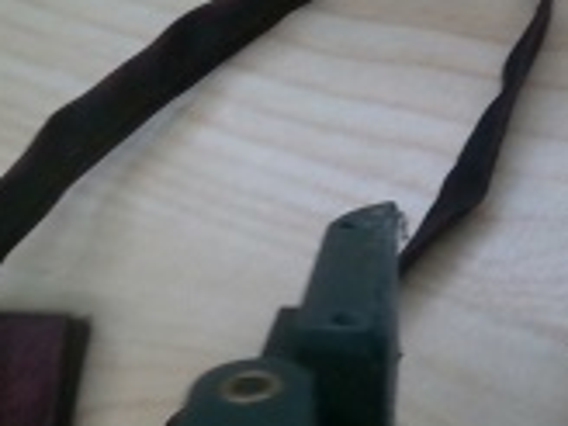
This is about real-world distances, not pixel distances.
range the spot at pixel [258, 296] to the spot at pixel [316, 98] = 4 cm.
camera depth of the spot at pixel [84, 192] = 18 cm.
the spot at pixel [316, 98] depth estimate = 16 cm.
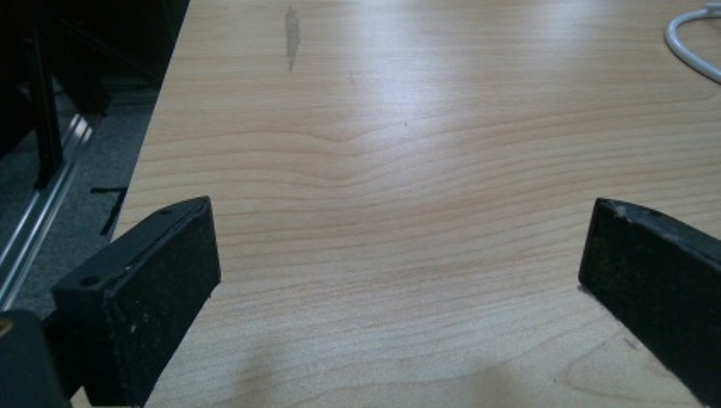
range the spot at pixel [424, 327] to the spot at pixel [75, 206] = 113 cm.
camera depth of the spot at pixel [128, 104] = 124 cm.
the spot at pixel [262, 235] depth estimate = 14 cm.
